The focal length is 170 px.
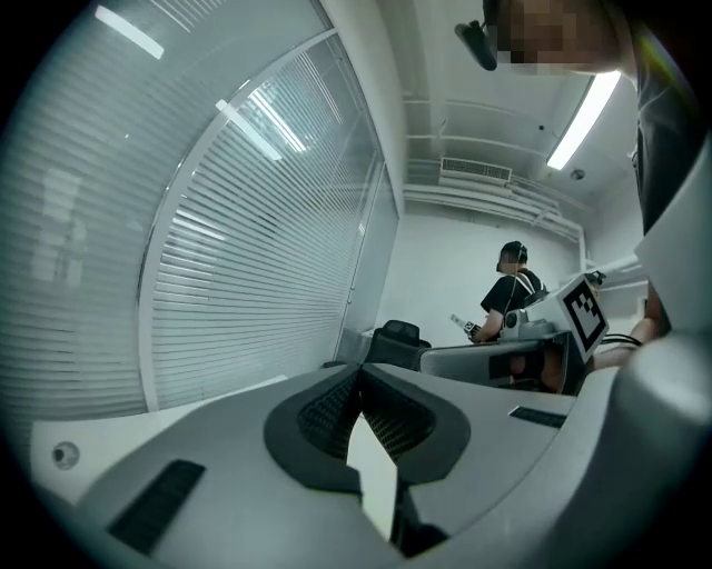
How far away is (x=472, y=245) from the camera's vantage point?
77.44 inches

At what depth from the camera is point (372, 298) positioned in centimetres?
174.8

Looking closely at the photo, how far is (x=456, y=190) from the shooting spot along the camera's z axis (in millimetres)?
1739

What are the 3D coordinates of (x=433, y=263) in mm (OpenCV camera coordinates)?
(976, -254, 2042)

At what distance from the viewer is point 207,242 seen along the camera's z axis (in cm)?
32.4

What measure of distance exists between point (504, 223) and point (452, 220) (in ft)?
2.68

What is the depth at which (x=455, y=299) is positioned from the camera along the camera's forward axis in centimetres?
190.5

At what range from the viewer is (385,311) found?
6.845ft

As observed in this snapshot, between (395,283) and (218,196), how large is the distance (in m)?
1.98

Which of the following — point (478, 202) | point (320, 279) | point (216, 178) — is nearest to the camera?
point (216, 178)

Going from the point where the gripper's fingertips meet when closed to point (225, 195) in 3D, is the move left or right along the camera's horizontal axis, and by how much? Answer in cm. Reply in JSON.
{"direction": "left", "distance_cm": 34.3}

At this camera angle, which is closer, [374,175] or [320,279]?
[320,279]

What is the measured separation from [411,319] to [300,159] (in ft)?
6.37

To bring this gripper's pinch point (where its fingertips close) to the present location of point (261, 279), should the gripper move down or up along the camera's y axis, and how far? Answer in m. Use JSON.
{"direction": "up", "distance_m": 0.067}

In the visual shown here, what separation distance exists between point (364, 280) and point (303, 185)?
0.95 metres

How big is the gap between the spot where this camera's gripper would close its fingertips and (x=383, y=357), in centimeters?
130.0

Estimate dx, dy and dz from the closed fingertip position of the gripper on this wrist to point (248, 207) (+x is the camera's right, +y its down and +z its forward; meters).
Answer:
(-0.317, -0.271, 0.294)

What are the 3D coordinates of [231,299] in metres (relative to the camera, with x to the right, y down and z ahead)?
(-0.364, 0.046, 0.420)

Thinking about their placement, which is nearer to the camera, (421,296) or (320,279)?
(320,279)

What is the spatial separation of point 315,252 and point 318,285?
0.564 feet

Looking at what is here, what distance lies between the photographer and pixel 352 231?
1.04 m

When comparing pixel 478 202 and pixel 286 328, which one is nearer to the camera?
pixel 286 328

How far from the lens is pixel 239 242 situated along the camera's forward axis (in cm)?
40.8

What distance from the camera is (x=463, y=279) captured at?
192.4cm

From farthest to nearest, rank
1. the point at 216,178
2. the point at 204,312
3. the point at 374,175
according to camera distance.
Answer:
the point at 374,175, the point at 204,312, the point at 216,178

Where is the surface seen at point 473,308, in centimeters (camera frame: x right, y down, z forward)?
(143.8, 30.9, 183.1)

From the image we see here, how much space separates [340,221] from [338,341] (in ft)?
2.72
